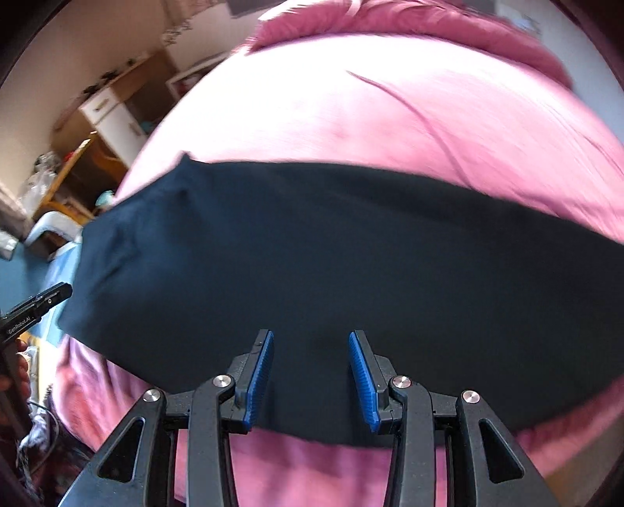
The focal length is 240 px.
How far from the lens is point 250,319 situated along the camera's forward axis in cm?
15.1

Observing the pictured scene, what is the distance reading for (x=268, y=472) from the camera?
0.361 ft

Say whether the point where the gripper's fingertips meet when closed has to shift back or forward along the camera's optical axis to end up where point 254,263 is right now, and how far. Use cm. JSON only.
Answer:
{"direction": "forward", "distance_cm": 3.7}

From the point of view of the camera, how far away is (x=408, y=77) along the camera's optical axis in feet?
0.76

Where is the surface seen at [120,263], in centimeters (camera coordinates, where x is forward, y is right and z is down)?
(20.3, -20.5, -0.9)

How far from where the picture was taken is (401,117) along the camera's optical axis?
0.632 ft

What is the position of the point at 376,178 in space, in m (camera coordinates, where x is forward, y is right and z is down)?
(0.173, 0.053, -0.073)

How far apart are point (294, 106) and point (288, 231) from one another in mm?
190

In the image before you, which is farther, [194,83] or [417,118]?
[194,83]

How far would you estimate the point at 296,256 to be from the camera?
162 millimetres

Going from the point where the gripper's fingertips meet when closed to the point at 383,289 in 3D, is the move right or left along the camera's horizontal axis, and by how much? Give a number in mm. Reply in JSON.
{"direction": "right", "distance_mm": 46}

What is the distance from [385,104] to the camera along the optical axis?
0.682ft

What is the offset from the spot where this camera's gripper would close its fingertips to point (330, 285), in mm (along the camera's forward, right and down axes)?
(22, 13, -28)

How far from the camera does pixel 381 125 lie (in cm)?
19.3

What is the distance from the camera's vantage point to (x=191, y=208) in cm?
19.9

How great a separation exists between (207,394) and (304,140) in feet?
0.72

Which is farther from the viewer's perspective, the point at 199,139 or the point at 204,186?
the point at 199,139

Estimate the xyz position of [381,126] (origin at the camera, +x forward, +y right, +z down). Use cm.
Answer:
(19.3, 7.1, -14.1)

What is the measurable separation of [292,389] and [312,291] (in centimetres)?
6.2

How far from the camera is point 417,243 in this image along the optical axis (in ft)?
0.50

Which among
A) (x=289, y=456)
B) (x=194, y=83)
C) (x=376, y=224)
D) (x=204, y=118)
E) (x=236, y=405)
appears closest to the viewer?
(x=236, y=405)

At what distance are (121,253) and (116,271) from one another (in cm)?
2.1

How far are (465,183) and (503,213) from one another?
0.132 feet

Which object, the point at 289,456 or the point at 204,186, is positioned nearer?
the point at 289,456

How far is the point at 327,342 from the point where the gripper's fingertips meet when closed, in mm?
14

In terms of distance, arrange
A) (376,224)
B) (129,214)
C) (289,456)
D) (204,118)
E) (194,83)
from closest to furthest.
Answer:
(289,456), (376,224), (129,214), (204,118), (194,83)

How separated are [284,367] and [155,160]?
0.37 metres
